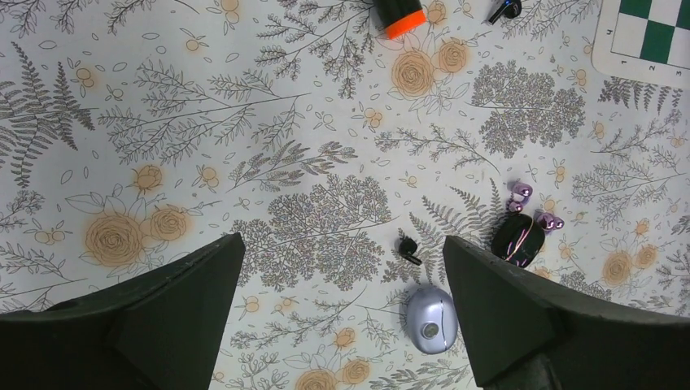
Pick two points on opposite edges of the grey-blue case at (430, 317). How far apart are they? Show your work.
Physical size: about 6.4 cm
Endpoints: (423, 285), (439, 353)
Size in pixels = sqrt((439 - 423)^2 + (353 - 285)^2) = 70 px
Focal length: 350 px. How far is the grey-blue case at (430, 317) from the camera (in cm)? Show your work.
Depth = focal length * physical size / size in pixels = 350 * 6.4 / 70 = 32.0 cm
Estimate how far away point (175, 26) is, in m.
0.257
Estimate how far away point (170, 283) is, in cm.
9.0
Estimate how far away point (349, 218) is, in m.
0.313
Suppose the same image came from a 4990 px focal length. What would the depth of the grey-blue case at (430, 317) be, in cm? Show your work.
Depth = focal length * physical size / size in pixels = 4990 * 6.4 / 70 = 456.2 cm
